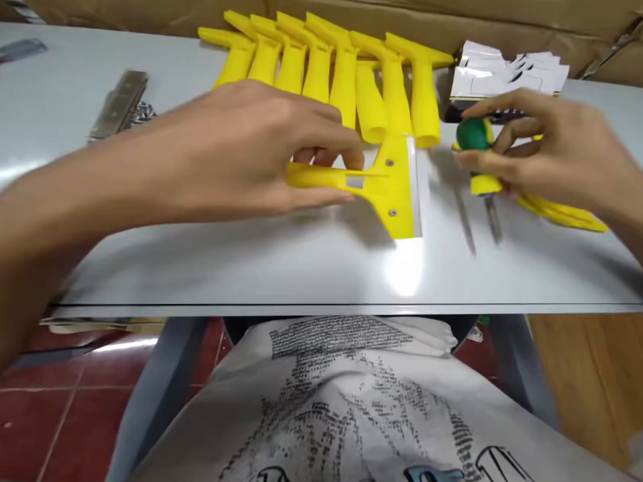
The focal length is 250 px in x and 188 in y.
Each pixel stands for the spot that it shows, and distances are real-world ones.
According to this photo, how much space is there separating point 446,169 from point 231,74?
10.01 inches

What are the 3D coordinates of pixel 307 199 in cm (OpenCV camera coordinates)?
(-0.8, -3.2, 14.6)

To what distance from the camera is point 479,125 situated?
0.624ft

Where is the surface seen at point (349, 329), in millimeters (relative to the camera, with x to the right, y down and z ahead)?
(45, 172, 392)

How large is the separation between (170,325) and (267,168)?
0.377 m

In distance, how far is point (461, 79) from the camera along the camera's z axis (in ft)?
0.728

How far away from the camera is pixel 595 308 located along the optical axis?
0.210m

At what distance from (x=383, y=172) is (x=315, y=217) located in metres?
0.082

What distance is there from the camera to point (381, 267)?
21.8 cm

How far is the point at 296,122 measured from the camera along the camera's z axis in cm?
10.5

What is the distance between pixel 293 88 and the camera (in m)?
0.244

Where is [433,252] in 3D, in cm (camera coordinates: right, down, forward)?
(10.2, 1.4, 21.9)

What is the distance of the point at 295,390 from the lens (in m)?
0.327

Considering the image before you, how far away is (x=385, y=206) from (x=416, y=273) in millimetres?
91

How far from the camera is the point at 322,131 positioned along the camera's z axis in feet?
0.386

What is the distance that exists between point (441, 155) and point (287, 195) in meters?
0.197

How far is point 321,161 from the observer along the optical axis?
17.3 cm
